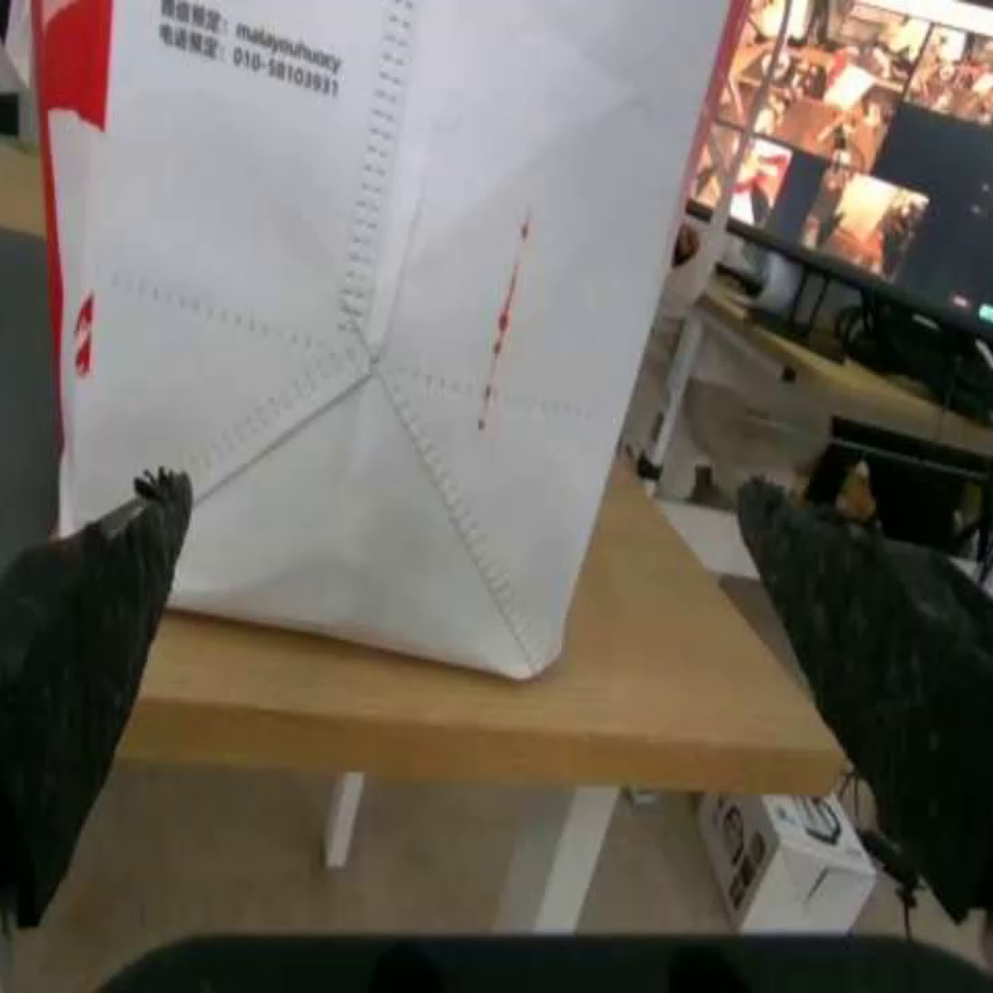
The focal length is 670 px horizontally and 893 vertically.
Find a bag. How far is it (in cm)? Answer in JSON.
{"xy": [359, 236], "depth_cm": 22.6}
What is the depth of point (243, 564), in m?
0.255
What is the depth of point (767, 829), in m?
1.273
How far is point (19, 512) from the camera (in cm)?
30.0
